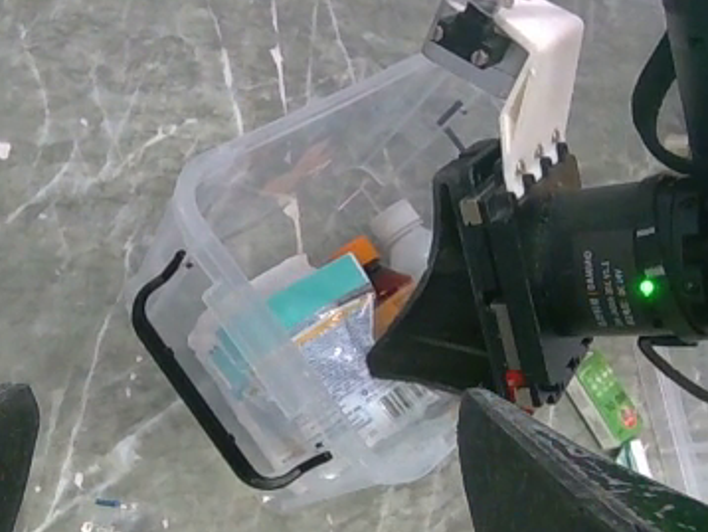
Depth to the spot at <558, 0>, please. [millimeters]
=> about 735 millimeters
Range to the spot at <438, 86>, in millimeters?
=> about 456 millimeters
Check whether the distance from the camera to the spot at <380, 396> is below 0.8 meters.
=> yes
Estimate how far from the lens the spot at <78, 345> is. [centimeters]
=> about 39.3 centimeters
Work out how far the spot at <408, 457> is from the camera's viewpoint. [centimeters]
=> about 32.1 centimeters
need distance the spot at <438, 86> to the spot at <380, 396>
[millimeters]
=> about 187 millimeters
